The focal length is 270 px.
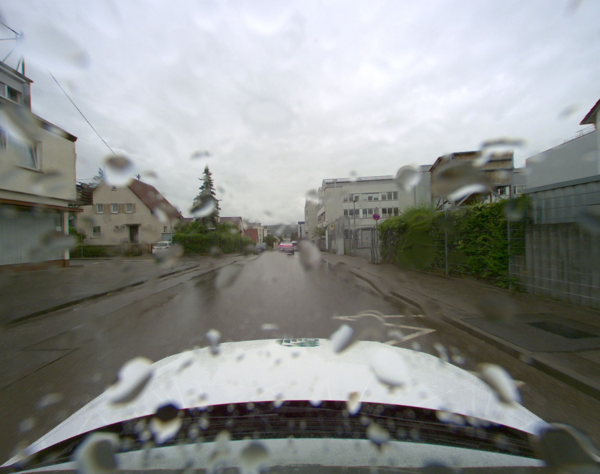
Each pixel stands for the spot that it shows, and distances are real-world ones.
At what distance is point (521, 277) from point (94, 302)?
422 inches

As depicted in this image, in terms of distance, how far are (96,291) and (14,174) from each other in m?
7.42

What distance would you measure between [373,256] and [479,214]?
9.68 metres

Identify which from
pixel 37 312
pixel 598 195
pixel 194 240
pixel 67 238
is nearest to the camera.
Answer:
pixel 598 195

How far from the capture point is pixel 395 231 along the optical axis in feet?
44.2

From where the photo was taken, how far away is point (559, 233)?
542 centimetres

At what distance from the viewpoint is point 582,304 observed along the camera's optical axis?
5.03 meters

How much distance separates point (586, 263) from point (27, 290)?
13873 mm

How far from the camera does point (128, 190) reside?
31451 millimetres

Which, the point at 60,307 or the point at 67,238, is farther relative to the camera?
the point at 67,238

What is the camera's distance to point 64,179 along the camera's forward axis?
43.4ft

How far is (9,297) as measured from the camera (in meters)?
6.98

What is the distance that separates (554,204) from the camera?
5746mm

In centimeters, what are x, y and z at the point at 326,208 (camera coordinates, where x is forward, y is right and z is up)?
(5603, 549, 581)

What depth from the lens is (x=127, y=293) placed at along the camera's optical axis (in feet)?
27.6

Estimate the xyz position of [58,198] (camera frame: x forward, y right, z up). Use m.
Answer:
(12.82, -11.81, 1.88)

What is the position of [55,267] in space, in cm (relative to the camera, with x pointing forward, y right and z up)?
(1293, -1205, -149)

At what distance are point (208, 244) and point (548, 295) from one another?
2825 cm

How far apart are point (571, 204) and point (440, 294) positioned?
3.03 metres

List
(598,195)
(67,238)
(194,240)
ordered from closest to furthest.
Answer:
1. (598,195)
2. (67,238)
3. (194,240)

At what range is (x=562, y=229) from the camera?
17.6 ft

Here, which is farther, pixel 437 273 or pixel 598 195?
pixel 437 273

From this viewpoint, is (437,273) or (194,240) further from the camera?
(194,240)
